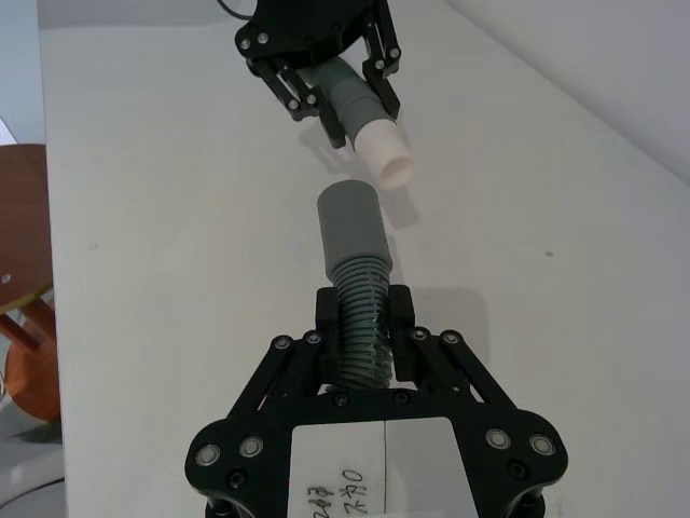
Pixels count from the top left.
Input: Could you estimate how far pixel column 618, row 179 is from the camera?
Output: It's 13.0 in away.
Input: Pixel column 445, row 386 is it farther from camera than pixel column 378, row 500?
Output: yes
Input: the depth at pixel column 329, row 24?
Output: Close to 8.6 in.
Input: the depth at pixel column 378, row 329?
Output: Close to 6.4 in.
